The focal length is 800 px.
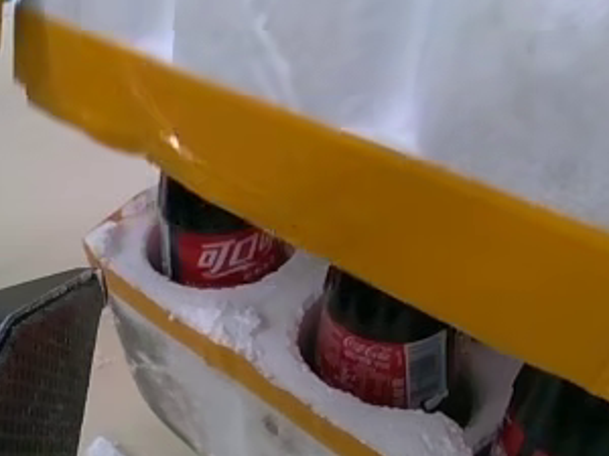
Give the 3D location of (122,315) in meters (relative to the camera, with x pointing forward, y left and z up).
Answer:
(0.342, 0.079, -0.038)

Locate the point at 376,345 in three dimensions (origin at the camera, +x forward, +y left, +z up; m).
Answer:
(0.272, -0.024, -0.040)

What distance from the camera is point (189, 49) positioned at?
221 millimetres

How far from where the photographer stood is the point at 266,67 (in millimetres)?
202

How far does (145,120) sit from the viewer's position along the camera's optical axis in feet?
0.790

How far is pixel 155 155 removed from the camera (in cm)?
24.3

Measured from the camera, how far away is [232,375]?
296 mm

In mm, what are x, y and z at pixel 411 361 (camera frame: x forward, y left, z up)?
(273, -36, -46)

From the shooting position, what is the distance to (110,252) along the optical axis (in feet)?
1.108

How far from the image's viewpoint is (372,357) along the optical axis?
0.899 feet

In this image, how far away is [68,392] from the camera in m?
0.087

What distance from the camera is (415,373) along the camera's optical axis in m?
0.276
